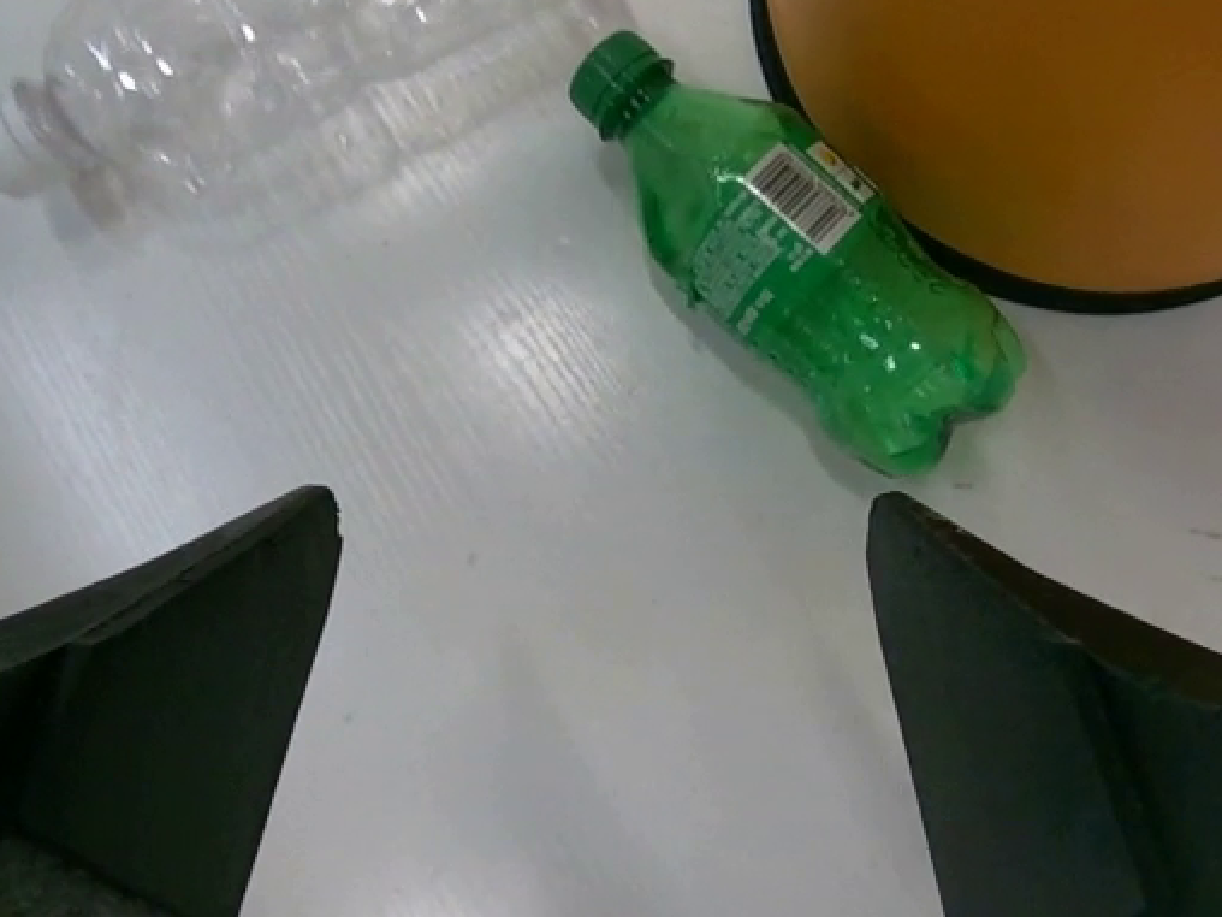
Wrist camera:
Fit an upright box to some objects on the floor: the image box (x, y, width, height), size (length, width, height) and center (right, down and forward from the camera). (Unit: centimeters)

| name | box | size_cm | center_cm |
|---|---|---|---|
| green plastic bottle | [570, 31, 455, 446] | [15.5, 5.5, 5.8] | [4.7, -6.3, 28.4] |

